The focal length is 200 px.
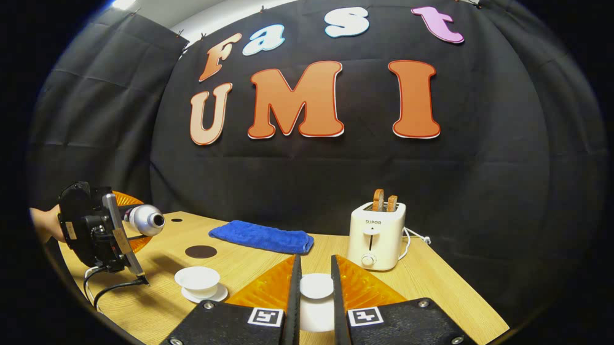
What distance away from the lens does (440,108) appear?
1.473 feet

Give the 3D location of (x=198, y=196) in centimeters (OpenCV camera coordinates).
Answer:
(-51.7, 13.1, 82.3)

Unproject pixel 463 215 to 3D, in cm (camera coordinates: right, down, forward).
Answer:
(48.8, 15.4, 45.5)

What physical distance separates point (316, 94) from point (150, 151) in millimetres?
1072

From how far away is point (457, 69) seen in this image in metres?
0.402

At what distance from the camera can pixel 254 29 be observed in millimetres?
713

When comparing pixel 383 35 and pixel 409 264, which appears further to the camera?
pixel 383 35

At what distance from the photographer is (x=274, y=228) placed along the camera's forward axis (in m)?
0.713

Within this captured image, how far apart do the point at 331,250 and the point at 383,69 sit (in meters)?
0.652

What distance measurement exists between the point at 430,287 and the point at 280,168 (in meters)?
0.598

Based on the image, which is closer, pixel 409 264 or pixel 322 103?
pixel 409 264

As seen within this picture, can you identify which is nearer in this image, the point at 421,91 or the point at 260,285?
the point at 260,285

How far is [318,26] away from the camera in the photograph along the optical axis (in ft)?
1.915

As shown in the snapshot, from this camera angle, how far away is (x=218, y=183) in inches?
30.46

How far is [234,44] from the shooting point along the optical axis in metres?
0.755

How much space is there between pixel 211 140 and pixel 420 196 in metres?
0.844

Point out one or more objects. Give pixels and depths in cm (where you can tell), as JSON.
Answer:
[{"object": "cream toaster", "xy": [375, 236], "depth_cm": 37.5}, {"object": "bottle", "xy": [144, 219]}, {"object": "white teacup lid", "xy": [316, 286], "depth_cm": 10.6}, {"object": "blue cloth", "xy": [261, 237], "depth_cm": 58.6}, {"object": "wooden table", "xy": [447, 294], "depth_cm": 22.0}]

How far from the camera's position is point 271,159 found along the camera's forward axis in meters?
0.685
